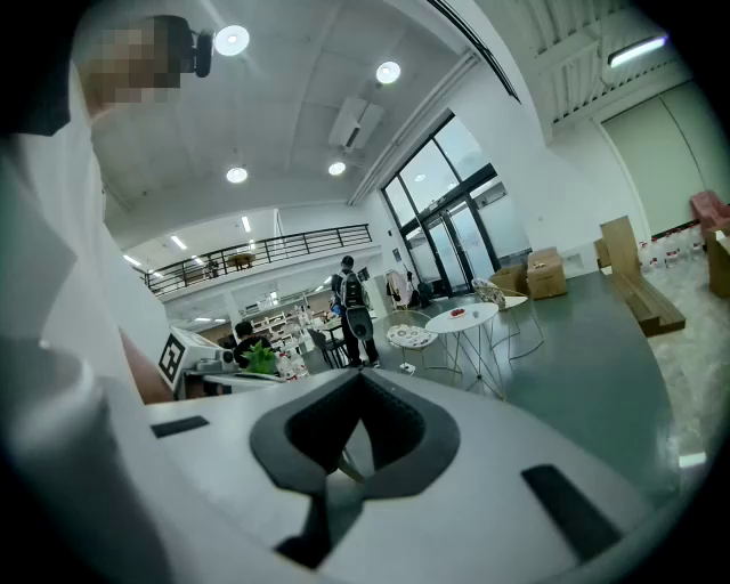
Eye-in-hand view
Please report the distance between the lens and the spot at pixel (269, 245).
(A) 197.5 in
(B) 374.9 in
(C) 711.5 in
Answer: A
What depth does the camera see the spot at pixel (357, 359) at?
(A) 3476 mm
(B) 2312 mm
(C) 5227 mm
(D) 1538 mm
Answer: B
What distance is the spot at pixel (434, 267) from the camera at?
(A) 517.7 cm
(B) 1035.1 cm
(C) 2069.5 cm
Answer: A
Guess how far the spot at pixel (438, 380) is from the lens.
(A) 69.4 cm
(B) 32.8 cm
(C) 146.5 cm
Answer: C
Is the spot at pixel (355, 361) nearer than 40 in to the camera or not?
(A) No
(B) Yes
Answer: A
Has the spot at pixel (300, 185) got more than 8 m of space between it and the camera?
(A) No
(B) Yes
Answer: A
